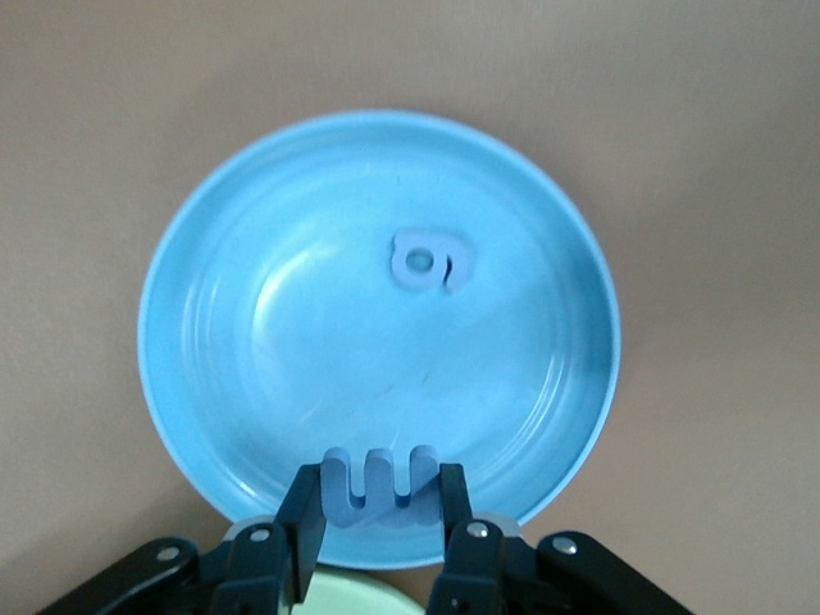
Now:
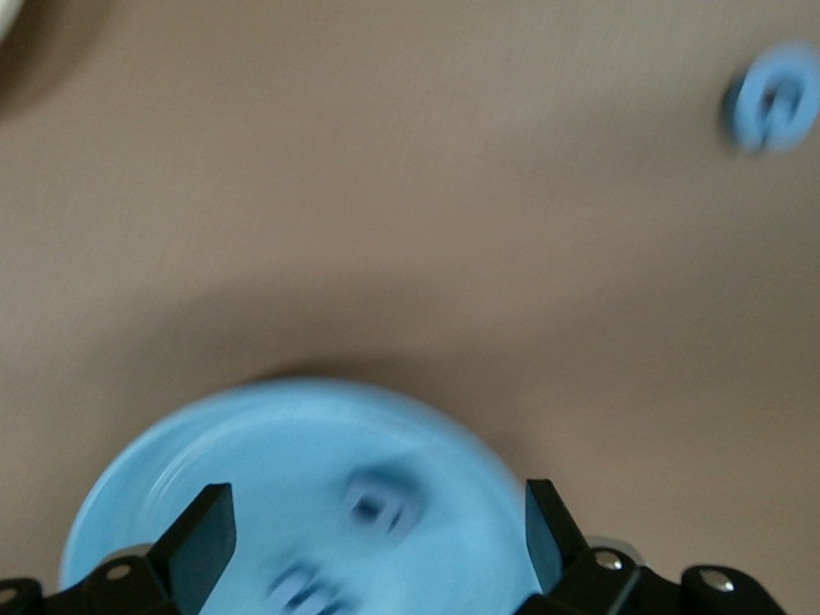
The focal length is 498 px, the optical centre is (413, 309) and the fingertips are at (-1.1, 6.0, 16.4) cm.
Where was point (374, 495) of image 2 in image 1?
[422, 247]
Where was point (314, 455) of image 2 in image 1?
[356, 219]
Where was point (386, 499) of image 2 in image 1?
[434, 249]
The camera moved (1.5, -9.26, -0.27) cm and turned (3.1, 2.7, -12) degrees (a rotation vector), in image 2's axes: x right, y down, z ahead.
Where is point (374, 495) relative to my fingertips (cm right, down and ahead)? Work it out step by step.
Same point in image 1: (422, 247)
Lens distortion: small
With the camera's turn undone = (422, 247) rotated by (-3.1, -2.7, 12) degrees = (409, 275)
Shift in y = 275 - 495 = -220 px
Pixels from centre = 275 - 309 = -34 px
Depth = (focal length * move down - pixels from centre * move ahead) / shift = (498 * (-9.26) - (-34) * (-0.27)) / (-220) = (-4611.48 - 9.18) / (-220) = -4620.66 / (-220) = 21.0 cm
Right of the camera = (x - centre x) * depth / focal length = (374 - 413) * 21.0 / 498 = -1.6 cm
Down from the camera = (y - centre y) * depth / focal length = (495 - 309) * 21.0 / 498 = 7.8 cm
From the fingertips = (right, down, depth) - fingertips = (-1.6, 7.8, 21.0) - (-1.1, 6.0, 16.4) = (-0.5, 1.8, 4.6) cm
If I closed now, would that point be between the fingertips? no
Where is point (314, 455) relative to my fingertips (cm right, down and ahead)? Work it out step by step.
Same point in image 1: (356, 219)
Lens distortion: small
With the camera's turn undone = (356, 219) rotated by (-3.1, -2.7, 12) degrees = (350, 234)
Shift in y = 234 - 455 = -221 px
Pixels from centre = 234 - 309 = -75 px
Depth = (focal length * move down - pixels from centre * move ahead) / shift = (498 * (-9.26) - (-75) * (-0.27)) / (-221) = (-4611.48 - 20.25) / (-221) = -4631.73 / (-221) = 21.0 cm
Right of the camera = (x - centre x) * depth / focal length = (314 - 413) * 21.0 / 498 = -4.2 cm
Down from the camera = (y - centre y) * depth / focal length = (455 - 309) * 21.0 / 498 = 6.2 cm
From the fingertips = (right, down, depth) - fingertips = (-4.2, 6.2, 21.0) - (-1.1, 6.0, 16.4) = (-3.1, 0.2, 4.6) cm
If I closed now, would that point be between the fingertips? no
